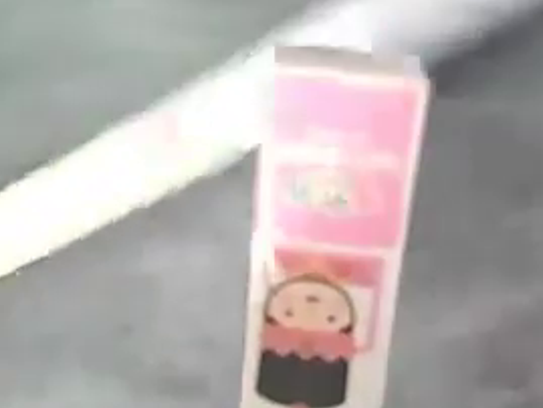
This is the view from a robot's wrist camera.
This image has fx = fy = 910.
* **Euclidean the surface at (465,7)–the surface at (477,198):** 0.03 m
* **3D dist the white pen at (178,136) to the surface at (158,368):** 0.05 m
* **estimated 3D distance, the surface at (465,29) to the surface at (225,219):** 0.05 m
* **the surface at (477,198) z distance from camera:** 0.16 m
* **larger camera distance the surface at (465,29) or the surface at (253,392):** The surface at (465,29)
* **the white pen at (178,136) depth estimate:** 0.15 m
